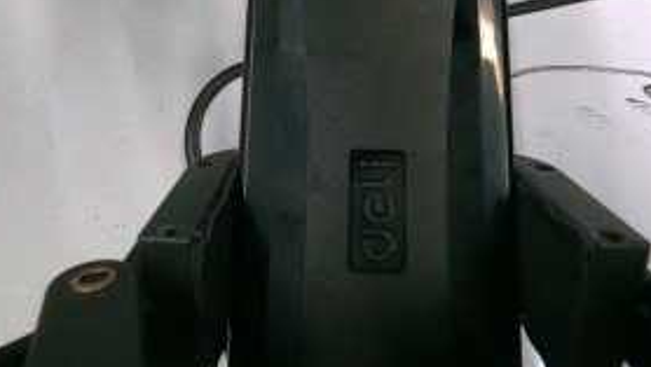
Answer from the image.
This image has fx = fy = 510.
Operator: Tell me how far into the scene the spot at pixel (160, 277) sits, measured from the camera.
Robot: 0.063 meters
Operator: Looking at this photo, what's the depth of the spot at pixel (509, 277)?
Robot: 0.079 meters
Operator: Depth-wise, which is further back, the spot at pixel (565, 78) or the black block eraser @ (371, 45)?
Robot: The spot at pixel (565, 78)
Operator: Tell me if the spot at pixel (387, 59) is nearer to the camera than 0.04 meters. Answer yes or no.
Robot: No
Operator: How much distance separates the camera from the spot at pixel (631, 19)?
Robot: 0.130 meters
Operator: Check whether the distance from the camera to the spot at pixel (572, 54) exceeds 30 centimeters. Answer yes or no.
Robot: No
